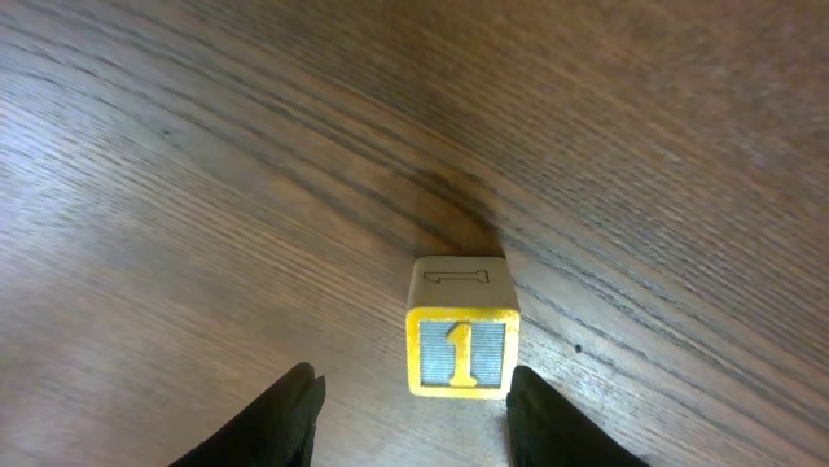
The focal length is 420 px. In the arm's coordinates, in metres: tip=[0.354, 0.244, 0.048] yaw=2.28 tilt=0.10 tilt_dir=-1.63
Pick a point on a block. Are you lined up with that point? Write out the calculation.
Block: at (464, 317)
Going straight down, the gripper lands at: (416, 331)
Offset right in the picture ≈ 0.012 m
Offset up in the picture ≈ 0.005 m
Picture right, in the arm's axes = (cos(yaw), sin(yaw)) = (cos(2.28), sin(2.28)) = (-0.651, 0.759)
Picture up, in the arm's axes = (-sin(yaw), cos(yaw)) = (-0.759, -0.651)
Move = offset right · picture right + offset up · picture up = 0.012 · (-0.651, 0.759) + 0.005 · (-0.759, -0.651) = (-0.012, 0.006) m
Target = tip + move = (0.354, 0.244) + (-0.012, 0.006) = (0.342, 0.250) m
Length of the move = √((-0.012)² + 0.006²) = 0.013 m
Lined up (within 0.02 m)? 0.013 < 0.02, so yes
